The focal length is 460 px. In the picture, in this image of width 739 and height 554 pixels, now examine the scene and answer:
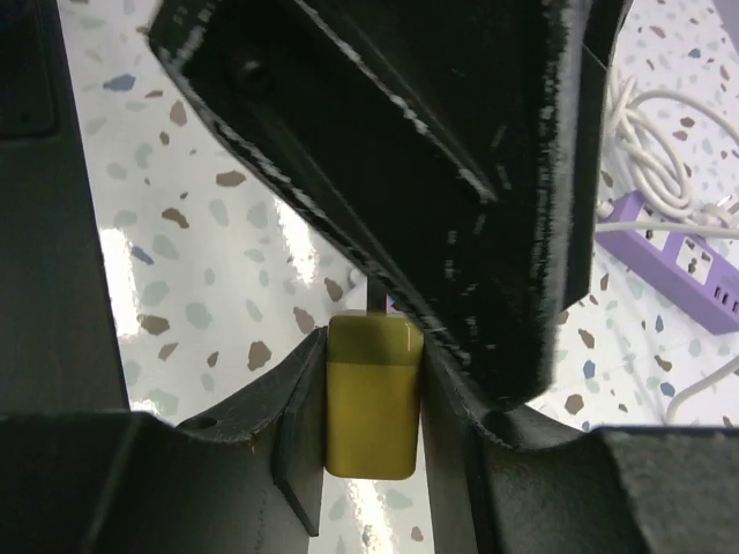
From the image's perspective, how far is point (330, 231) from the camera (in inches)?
2.99

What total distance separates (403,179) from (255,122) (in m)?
0.03

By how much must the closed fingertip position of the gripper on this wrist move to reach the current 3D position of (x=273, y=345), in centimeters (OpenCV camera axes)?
(-6.9, 2.3, 15.5)

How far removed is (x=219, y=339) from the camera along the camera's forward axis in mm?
296

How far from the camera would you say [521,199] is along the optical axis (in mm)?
68

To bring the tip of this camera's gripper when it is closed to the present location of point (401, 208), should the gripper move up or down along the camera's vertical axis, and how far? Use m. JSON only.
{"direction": "up", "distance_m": 0.030}

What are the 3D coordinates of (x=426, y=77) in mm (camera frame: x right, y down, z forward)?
(7, -31, 68)

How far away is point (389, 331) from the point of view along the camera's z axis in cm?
11.9

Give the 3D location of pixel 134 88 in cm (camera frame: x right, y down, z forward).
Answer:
(-17.5, -14.0, 32.2)

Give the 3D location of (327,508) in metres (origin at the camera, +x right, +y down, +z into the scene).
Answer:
(-0.033, 0.144, 0.289)

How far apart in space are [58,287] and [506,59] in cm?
30.3

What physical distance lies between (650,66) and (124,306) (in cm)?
56.1

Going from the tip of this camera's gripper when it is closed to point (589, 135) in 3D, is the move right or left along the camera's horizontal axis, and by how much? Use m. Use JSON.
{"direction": "right", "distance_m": 0.058}

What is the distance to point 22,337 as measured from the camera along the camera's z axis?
263mm

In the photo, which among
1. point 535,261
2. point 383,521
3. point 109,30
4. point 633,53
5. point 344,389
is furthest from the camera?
point 633,53

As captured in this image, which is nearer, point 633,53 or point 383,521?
point 383,521

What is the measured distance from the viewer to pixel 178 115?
0.33 meters

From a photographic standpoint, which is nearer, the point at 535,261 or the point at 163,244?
the point at 535,261

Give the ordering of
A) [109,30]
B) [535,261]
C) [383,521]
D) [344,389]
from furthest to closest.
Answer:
[109,30] → [383,521] → [344,389] → [535,261]

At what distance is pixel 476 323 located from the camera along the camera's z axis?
0.08m

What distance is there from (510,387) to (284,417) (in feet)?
0.13

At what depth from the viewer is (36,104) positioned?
294 millimetres

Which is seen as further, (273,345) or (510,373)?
(273,345)

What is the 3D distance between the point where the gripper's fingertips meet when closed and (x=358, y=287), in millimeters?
181

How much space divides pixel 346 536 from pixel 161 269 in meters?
0.21

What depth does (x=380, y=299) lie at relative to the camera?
0.13 metres

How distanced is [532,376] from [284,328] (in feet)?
0.82
